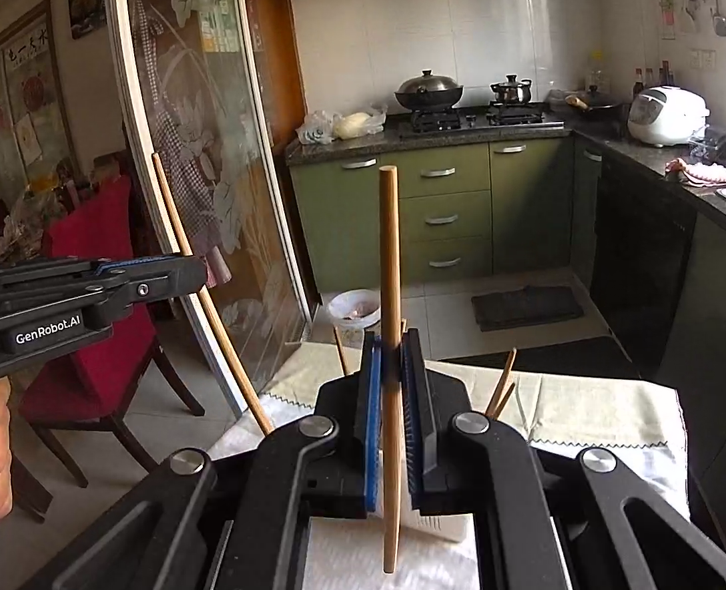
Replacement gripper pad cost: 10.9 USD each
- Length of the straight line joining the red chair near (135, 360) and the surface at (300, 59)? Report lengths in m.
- 1.70 m
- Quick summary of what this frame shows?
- A black gripper holds a wooden stick upright over a cloth-covered table, with a kitchen in the background.
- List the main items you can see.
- Black grippers, wooden sticks, a cloth-covered table, a red chair, green cabinets, a stove with pots, a white rounded appliance, a bin and a floor mat.
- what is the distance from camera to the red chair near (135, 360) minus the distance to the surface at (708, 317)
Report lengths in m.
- 0.41 m
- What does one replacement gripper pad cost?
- 10.9 USD
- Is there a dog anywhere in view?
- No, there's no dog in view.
